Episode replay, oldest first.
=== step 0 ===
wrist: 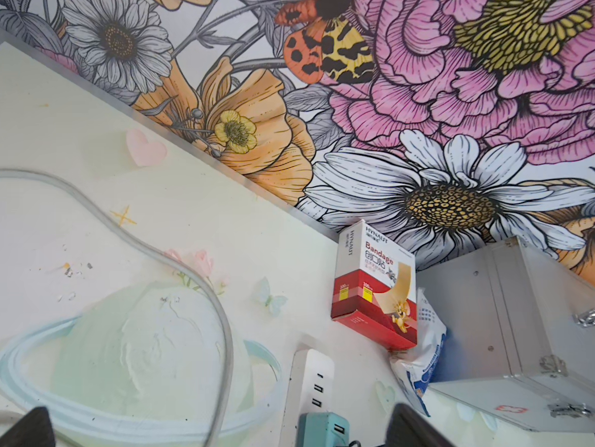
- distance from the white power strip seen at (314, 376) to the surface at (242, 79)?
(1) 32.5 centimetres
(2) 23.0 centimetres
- (1) 32.5 centimetres
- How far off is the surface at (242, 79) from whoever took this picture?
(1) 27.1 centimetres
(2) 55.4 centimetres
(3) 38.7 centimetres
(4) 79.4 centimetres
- (3) 38.7 centimetres
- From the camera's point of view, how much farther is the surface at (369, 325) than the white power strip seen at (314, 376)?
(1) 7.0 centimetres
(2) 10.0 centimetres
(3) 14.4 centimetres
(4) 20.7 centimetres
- (1) 7.0 centimetres
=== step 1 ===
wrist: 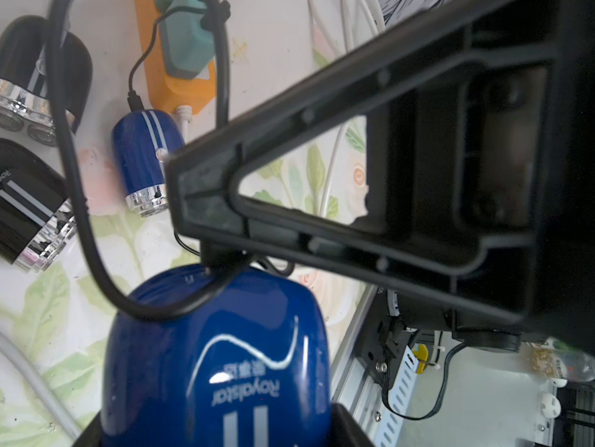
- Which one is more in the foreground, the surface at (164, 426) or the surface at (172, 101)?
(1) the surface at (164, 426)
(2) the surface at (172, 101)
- (1) the surface at (164, 426)
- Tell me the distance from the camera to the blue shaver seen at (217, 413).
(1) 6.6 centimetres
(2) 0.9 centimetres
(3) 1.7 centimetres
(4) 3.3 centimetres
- (1) 6.6 centimetres
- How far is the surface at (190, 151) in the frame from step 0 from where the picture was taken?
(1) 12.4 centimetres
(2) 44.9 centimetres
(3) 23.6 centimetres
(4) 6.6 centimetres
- (2) 44.9 centimetres
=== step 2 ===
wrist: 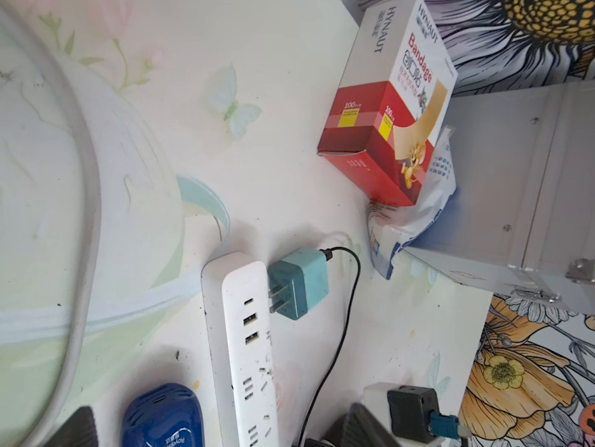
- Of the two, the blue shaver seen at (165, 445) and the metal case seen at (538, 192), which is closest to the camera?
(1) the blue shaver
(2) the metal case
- (1) the blue shaver
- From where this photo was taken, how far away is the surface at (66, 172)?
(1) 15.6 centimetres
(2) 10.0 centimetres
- (1) 15.6 centimetres
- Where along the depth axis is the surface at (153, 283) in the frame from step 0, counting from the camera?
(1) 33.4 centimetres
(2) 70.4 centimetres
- (1) 33.4 centimetres
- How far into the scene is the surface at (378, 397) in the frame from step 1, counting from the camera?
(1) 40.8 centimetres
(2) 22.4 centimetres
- (1) 40.8 centimetres
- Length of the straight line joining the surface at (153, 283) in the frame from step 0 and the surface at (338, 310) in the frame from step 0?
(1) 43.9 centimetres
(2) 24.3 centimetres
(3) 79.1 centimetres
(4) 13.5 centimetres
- (2) 24.3 centimetres
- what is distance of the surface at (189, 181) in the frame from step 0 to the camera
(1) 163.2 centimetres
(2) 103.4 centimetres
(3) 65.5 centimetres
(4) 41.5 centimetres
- (4) 41.5 centimetres
